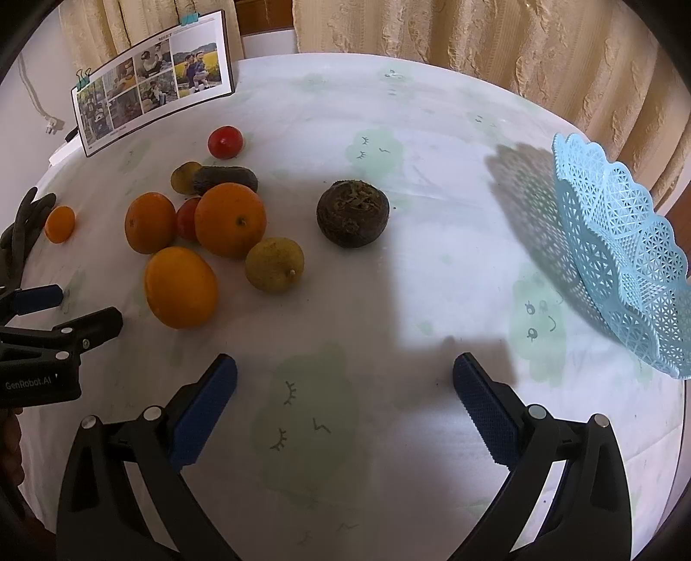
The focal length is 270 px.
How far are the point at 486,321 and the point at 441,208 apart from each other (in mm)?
77

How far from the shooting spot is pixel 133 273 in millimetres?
136

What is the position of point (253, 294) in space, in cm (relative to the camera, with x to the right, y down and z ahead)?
(-4.5, 0.5, 12.9)

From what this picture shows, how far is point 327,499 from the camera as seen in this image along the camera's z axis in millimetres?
84

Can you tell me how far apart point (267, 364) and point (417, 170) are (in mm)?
161

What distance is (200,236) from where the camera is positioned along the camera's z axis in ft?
0.39

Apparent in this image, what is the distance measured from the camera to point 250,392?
0.349 feet

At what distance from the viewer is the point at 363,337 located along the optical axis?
0.12m

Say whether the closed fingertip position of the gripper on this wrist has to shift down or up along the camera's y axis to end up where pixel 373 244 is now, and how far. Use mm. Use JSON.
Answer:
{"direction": "up", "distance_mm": 58}

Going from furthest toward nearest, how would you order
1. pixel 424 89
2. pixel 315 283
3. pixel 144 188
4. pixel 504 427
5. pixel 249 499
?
pixel 424 89, pixel 144 188, pixel 315 283, pixel 249 499, pixel 504 427

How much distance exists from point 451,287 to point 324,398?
8.3 centimetres

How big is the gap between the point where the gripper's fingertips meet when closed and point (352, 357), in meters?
0.02

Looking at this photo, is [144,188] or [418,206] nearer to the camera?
[418,206]

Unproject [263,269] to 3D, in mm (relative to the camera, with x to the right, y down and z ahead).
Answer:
(-35, -6, 115)

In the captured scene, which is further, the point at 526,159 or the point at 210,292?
the point at 526,159

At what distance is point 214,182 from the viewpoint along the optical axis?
13.8cm

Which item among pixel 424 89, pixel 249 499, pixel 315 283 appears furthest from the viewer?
pixel 424 89

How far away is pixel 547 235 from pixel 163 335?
0.836 ft

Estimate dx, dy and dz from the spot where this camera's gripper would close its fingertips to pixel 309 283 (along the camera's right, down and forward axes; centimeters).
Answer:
(-1.8, -3.6, 0.2)

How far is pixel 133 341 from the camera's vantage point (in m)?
0.12

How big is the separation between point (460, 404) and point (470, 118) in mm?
284

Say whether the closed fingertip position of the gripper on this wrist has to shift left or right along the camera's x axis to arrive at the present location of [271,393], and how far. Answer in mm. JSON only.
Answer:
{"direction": "left", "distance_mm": 32}

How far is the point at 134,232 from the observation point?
0.398 feet

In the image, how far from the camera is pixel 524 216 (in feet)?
0.51

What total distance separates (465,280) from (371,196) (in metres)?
0.07

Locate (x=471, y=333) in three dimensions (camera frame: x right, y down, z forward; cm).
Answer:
(6.3, 2.5, 11.8)

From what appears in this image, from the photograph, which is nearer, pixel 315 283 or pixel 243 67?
pixel 315 283
